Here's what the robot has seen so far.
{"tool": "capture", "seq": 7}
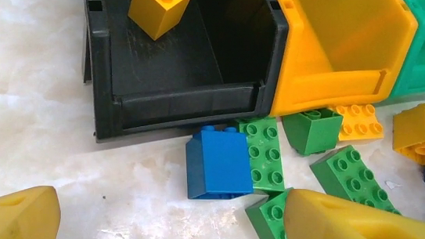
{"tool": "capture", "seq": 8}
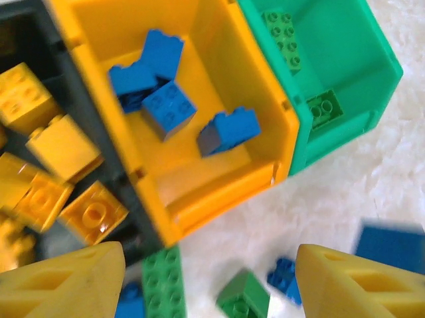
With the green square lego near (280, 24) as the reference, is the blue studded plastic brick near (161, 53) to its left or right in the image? left
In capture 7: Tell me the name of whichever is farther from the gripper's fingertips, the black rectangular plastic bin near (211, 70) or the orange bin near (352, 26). orange bin
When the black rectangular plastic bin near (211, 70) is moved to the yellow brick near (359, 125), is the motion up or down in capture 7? down
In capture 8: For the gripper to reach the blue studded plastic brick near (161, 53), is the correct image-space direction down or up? up
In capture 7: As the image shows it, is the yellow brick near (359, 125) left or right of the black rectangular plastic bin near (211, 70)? right
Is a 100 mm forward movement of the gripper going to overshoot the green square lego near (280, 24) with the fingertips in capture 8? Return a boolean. false
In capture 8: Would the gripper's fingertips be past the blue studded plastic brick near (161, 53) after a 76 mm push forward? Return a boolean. false
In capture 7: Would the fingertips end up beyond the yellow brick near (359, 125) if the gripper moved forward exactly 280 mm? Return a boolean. true
